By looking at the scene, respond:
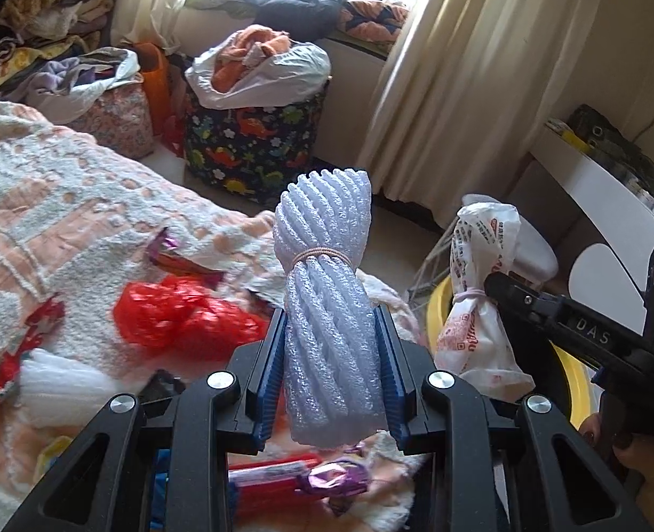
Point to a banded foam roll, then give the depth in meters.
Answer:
(324, 307), 0.119 meters

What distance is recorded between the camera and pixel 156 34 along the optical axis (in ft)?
3.593

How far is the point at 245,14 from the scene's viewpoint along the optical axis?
113.2 centimetres

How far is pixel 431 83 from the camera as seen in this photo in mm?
1052

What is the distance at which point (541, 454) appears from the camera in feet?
0.162

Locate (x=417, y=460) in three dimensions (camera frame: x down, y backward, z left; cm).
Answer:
(17.5, -24.8, -8.0)

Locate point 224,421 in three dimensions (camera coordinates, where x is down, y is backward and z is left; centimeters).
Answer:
(3.7, -6.9, 2.4)

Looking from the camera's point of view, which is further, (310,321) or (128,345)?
(128,345)

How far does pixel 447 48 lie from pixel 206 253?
3.777 ft

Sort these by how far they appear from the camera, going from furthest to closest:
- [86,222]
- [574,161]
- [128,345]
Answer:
1. [574,161]
2. [86,222]
3. [128,345]

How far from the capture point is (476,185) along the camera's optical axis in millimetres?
1243

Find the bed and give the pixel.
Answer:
(7, 200)

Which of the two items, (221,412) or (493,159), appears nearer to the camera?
(221,412)

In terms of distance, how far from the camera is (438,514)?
0.151ft

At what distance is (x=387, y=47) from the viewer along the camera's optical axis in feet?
3.645

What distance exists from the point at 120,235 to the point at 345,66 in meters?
1.240

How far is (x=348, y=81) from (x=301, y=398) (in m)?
1.372

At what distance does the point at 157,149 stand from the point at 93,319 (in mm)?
1358

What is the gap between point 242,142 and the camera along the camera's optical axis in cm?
103.1
